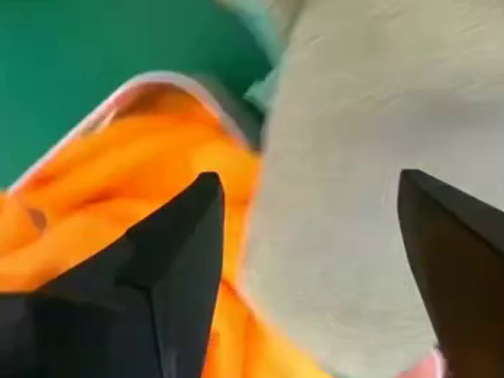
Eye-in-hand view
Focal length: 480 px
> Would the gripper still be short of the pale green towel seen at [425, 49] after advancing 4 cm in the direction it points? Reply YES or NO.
YES
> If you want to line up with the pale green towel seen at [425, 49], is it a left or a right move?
Confirmed: right.
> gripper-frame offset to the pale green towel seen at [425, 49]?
Go 4.1 cm to the right, 2.4 cm up and 5.5 cm forward.
